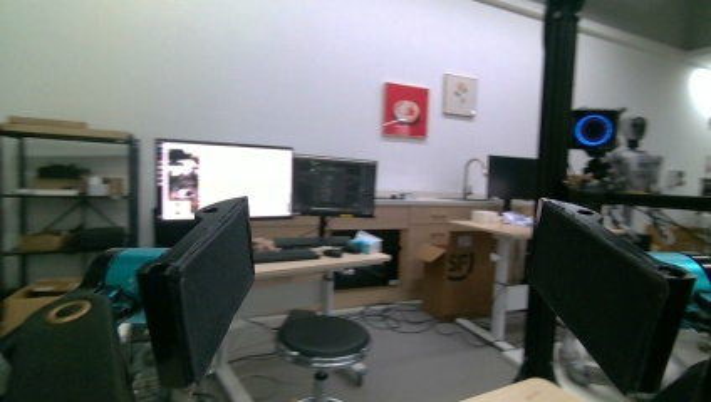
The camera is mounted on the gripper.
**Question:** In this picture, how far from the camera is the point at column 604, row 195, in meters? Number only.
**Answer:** 1.16

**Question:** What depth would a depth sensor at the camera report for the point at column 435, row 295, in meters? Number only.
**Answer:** 2.66

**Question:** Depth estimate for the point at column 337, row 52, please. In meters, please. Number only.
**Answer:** 3.24

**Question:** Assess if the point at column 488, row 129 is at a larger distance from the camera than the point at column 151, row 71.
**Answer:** Yes

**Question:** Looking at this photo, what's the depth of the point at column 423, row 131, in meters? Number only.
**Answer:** 3.63

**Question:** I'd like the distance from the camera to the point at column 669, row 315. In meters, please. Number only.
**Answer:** 0.06

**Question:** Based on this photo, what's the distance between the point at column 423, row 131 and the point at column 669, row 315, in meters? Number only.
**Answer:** 3.69

